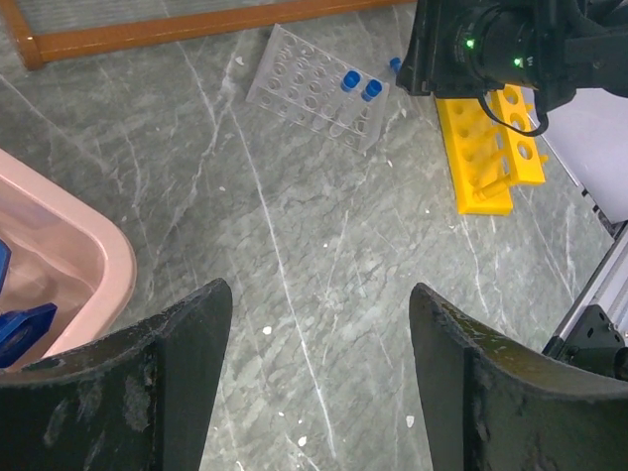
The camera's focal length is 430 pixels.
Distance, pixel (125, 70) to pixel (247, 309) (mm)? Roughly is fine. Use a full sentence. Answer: Measured point to point, pixel (125, 70) and pixel (247, 309) are 236 millimetres apart.
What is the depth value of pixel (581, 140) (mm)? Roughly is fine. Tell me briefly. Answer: Along the camera's viewing axis, pixel (581, 140) is 611 millimetres out.
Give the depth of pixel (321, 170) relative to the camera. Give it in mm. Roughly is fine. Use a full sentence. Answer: The distance from the camera to pixel (321, 170) comes out to 435 millimetres.
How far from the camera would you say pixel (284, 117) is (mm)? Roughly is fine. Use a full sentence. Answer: The estimated depth of pixel (284, 117) from the camera is 435 millimetres.
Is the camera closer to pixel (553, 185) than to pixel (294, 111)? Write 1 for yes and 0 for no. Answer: 0
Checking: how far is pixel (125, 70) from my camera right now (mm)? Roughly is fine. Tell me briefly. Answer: Pixel (125, 70) sits 386 millimetres from the camera.
